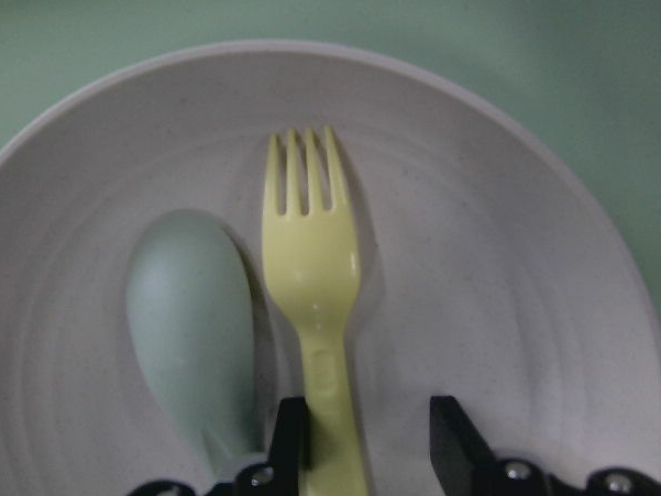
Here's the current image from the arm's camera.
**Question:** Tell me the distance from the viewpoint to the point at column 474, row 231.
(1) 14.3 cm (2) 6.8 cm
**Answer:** (1) 14.3 cm

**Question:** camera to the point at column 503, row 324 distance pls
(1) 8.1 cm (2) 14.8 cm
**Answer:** (2) 14.8 cm

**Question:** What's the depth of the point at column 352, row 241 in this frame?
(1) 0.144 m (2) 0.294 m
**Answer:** (1) 0.144 m

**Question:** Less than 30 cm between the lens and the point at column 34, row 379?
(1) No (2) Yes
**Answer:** (2) Yes

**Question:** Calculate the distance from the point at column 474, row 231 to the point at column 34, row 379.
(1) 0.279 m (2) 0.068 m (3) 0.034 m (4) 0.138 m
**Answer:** (4) 0.138 m

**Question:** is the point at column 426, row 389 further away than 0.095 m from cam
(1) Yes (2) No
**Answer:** (1) Yes

